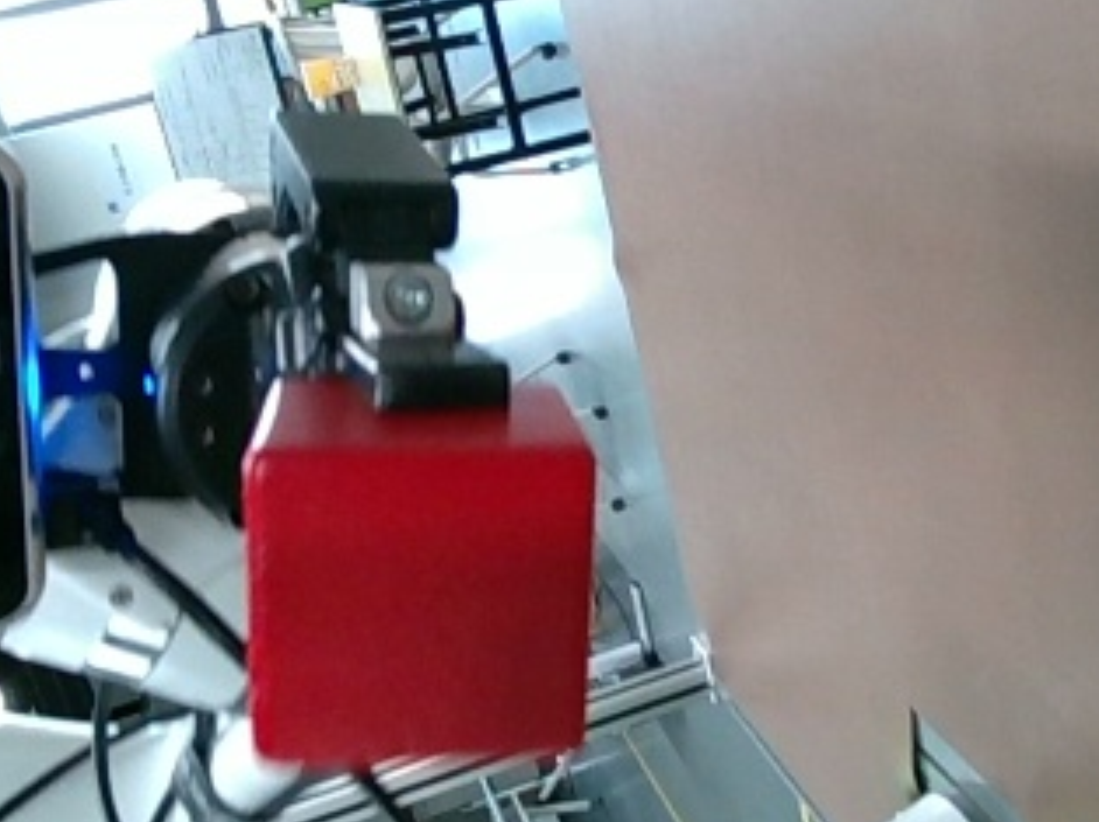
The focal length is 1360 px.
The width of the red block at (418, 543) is 2.4 inches.
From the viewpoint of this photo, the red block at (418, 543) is 9.5 inches away.
